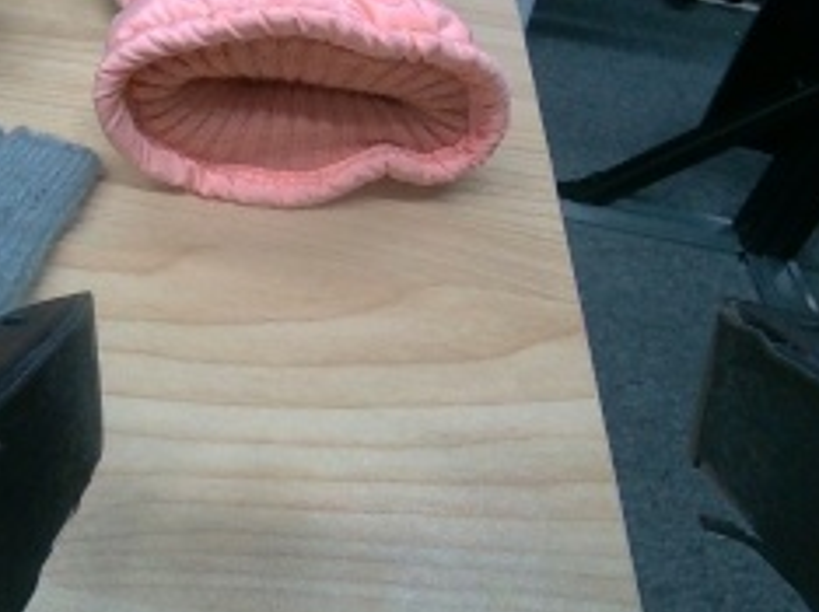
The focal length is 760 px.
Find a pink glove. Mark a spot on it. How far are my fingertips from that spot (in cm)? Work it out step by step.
Where the fingertips would meet: pixel (380, 347), depth: about 11.2 cm
Pink glove: pixel (299, 82), depth: about 19.0 cm
Ahead = object depth - fingertip depth = 19.0 - 11.2 = 7.8 cm
Right of the fingertips: about -1.4 cm
Down from the fingertips: about -6.2 cm
Straight-line distance = sqrt(ahead^2 + right^2 + down^2) = sqrt(7.8^2 + (-1.4)^2 + (-6.2)^2) = 10.1 cm
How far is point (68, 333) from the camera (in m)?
0.085
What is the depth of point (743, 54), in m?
1.166
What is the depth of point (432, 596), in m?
0.128
